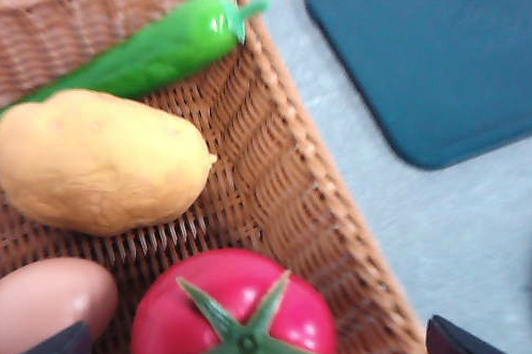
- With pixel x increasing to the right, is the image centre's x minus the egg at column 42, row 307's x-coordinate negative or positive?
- positive
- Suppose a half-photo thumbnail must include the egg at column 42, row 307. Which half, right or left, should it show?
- left
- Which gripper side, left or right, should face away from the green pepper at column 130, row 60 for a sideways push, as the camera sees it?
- right
